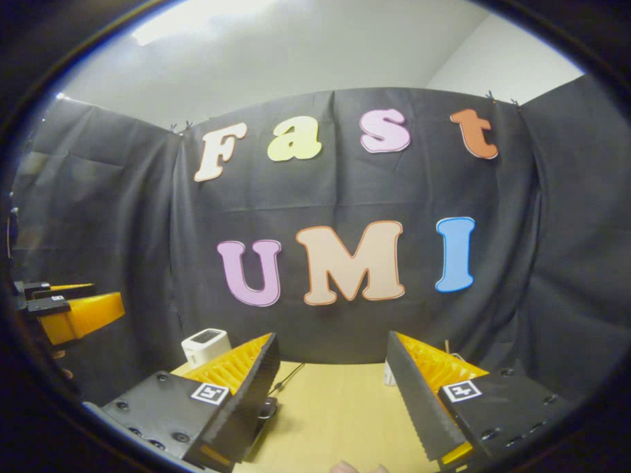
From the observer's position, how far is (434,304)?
688 millimetres

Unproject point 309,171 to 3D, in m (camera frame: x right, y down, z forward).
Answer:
(-0.027, -0.285, 0.816)

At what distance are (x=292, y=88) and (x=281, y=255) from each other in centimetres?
105.4

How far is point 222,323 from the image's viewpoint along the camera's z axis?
836 mm

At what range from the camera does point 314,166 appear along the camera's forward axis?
0.813 m

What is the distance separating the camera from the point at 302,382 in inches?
25.58

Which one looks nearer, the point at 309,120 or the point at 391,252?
the point at 391,252

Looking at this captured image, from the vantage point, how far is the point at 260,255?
2.668 feet

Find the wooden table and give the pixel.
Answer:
[332,417]

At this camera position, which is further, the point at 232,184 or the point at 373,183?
the point at 232,184

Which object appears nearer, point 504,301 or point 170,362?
point 504,301

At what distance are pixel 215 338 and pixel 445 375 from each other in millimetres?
898

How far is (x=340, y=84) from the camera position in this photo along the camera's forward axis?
945 mm

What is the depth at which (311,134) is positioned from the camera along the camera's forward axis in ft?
2.698

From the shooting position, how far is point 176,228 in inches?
36.23

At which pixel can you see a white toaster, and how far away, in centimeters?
(205, 344), 67.4 centimeters

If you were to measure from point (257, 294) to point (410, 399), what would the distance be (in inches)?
31.63

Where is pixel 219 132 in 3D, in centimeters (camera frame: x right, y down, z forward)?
(-50.3, -60.7, 93.8)

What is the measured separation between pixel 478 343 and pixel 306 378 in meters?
0.728
